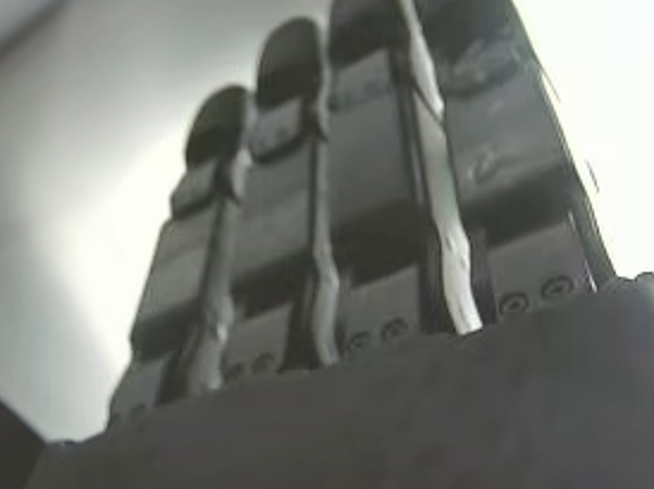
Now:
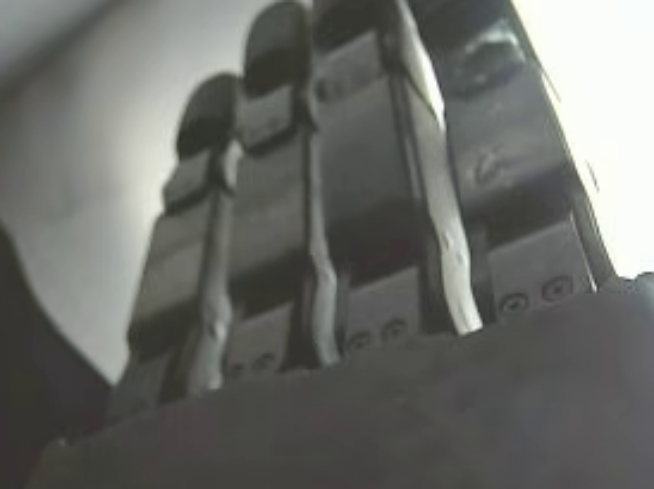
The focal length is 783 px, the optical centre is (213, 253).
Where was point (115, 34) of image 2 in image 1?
[9, 80]
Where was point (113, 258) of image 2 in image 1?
[22, 298]
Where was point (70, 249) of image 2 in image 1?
out of view
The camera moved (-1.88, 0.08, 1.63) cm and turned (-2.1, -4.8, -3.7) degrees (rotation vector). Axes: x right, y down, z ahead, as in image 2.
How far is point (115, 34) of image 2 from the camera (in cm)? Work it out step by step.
Match in image 1: (9, 80)
Lens distortion: small
Without the rotation = (9, 80) rotated by (2.1, 4.8, 3.7) degrees = (88, 42)
Disparity in x = 88 - 115 = -27 px
Pixels from centre = 88 - 213 = -125 px
Depth = (focal length · move right - pixels from centre · move ahead) / disparity = (783 · (-1.88) - (-125) · 1.63) / (-27) = (-1472.04 - (-203.75)) / (-27) = -1268.29 / (-27) = 47.0 cm
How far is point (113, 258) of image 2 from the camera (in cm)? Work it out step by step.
Match in image 1: (22, 298)
Lens distortion: small
Without the rotation = (22, 298) rotated by (2.1, 4.8, 3.7) degrees = (89, 259)
Disparity in x = 89 - 113 = -24 px
Pixels from centre = 89 - 213 = -124 px
Depth = (focal length · move right - pixels from centre · move ahead) / disparity = (783 · (-1.88) - (-124) · 1.63) / (-24) = (-1472.04 - (-202.12)) / (-24) = -1269.92 / (-24) = 52.9 cm
